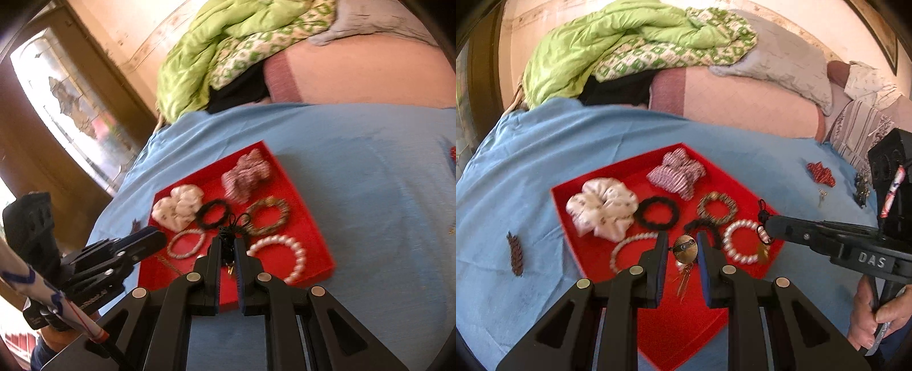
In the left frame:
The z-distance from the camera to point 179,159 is 46.3 cm.
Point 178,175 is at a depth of 41.4 cm.
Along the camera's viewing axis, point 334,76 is 30.2 cm out.
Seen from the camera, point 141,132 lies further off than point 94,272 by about 90.7 cm.
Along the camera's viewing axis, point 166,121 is 76.2 cm out.
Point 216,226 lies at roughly 24.8 cm from the camera.
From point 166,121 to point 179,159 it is 43.1 cm.
